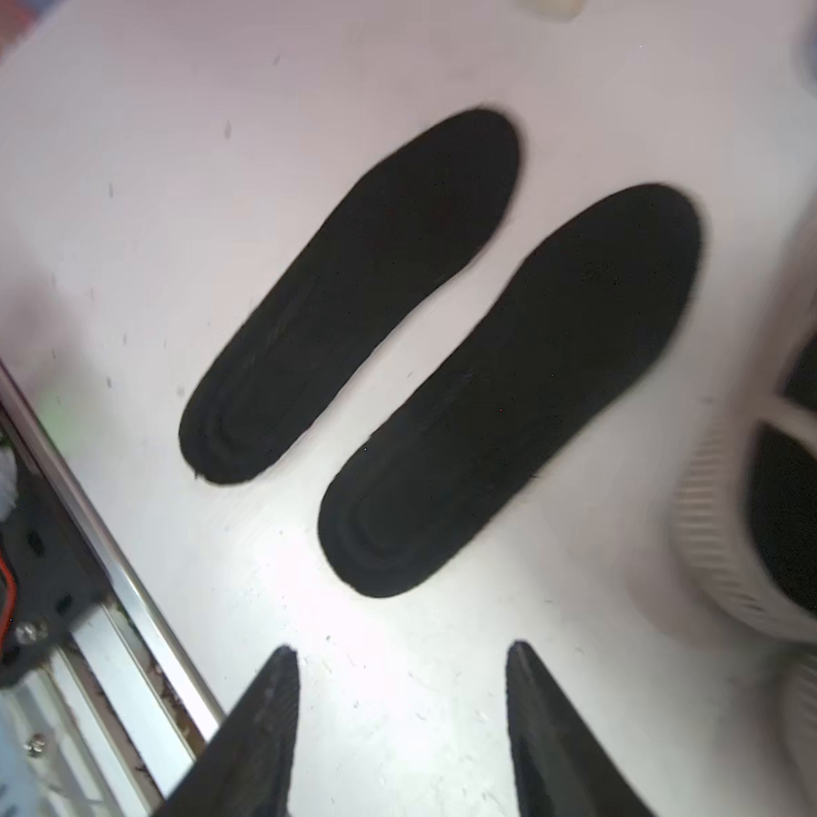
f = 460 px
**The insole near (576,327), relative to the gripper: left side or right side?**
right

**How far forward along the tool axis does the insole near (576,327) sit relative to the gripper's fingertips? [cm]**
16.2 centimeters

